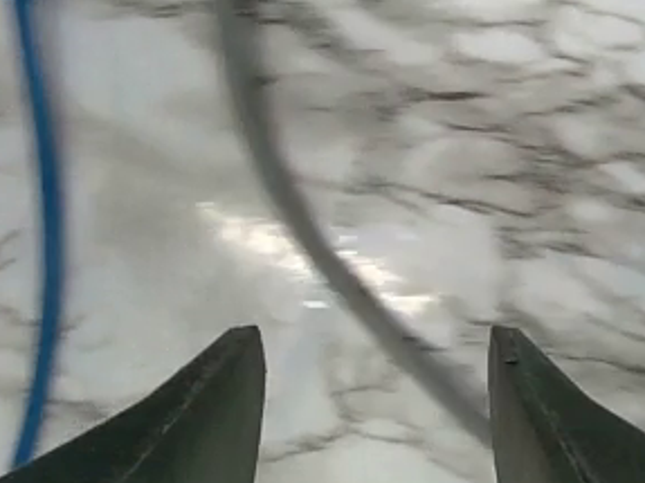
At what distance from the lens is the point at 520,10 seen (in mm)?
215

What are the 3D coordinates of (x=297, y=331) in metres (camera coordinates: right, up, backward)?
(-0.006, -0.025, -0.252)

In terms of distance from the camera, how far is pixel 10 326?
281 millimetres

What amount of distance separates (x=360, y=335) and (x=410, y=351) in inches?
0.57

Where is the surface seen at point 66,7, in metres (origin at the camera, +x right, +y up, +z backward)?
(-0.071, 0.065, -0.252)

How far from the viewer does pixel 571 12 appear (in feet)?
0.69

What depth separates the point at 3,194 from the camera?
0.891ft

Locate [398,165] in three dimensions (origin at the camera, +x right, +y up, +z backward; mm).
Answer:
(21, 20, -233)

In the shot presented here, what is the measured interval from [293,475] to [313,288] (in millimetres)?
58

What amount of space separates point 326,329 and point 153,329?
5.3 cm

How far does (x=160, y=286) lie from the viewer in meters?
0.26

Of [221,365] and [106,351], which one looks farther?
[106,351]

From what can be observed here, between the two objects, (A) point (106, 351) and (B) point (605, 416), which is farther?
(A) point (106, 351)

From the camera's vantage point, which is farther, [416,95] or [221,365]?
[416,95]

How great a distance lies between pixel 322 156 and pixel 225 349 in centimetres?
11.1

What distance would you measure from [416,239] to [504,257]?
2.4cm

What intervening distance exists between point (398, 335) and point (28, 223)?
116 millimetres

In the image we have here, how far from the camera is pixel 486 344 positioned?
236 mm

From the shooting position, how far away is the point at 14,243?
274mm

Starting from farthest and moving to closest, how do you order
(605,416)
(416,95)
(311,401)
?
(311,401)
(416,95)
(605,416)

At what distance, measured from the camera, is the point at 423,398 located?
9.64 inches

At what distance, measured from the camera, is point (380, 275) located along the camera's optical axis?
0.24 m

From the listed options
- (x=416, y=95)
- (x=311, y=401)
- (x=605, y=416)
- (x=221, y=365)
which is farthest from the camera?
(x=311, y=401)
